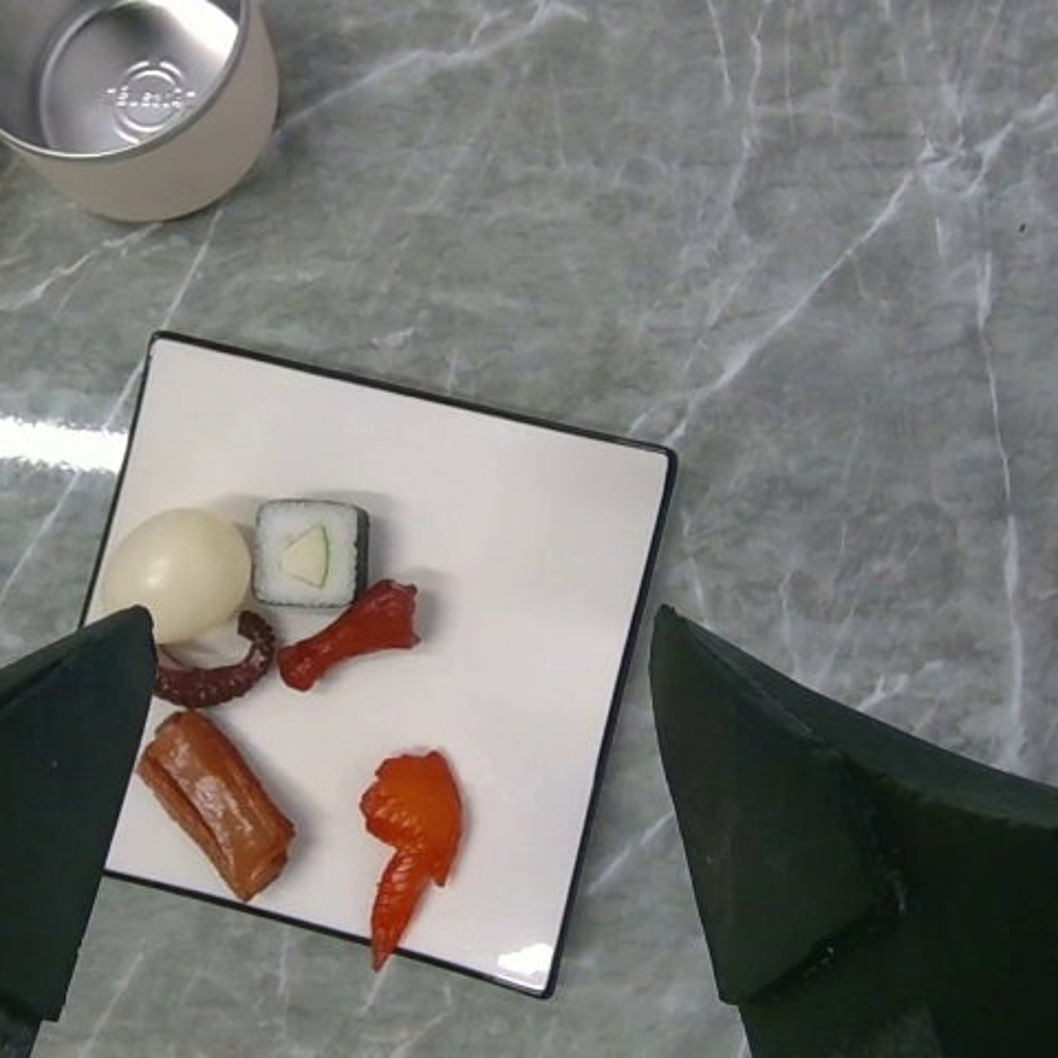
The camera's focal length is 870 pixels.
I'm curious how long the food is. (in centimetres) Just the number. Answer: 7.3
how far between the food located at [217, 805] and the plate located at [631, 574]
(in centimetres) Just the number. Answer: 18.3
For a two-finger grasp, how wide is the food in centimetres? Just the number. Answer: 3.3
